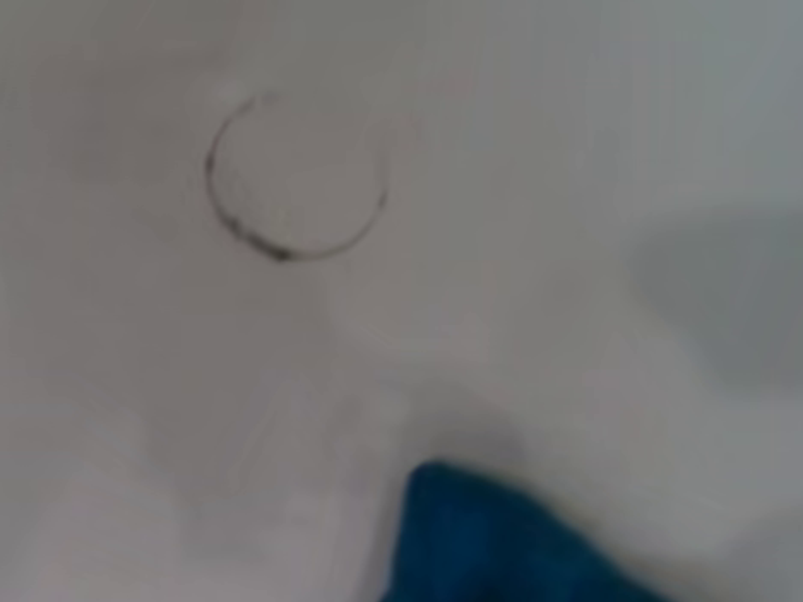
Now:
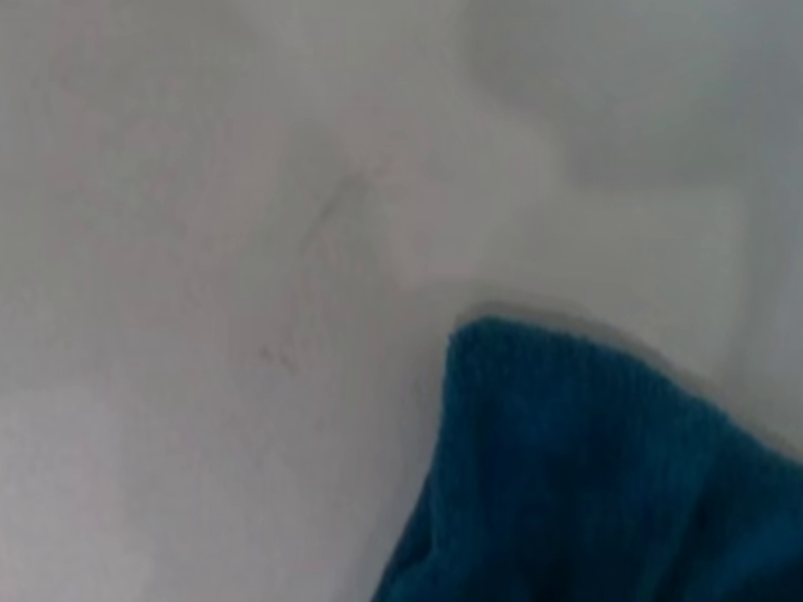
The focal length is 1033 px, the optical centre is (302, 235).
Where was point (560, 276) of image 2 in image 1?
[520, 448]
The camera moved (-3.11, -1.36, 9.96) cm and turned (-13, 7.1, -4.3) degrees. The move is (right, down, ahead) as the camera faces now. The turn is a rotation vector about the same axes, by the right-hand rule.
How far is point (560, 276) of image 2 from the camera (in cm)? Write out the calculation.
Match in image 1: (520, 448)
Lens distortion: small
Corrected for the turn = (520, 448) rotated by (13, -7.1, 4.3) degrees = (378, 219)
Disparity in x = 378 - 560 = -182 px
Pixels from centre = 378 - 302 = 76 px
Depth = (focal length * move right - pixels from centre * move ahead) / disparity = (1033 * (-3.11) - 76 * 9.96) / (-182) = (-3212.63 - 756.96) / (-182) = -3969.59 / (-182) = 21.8 cm
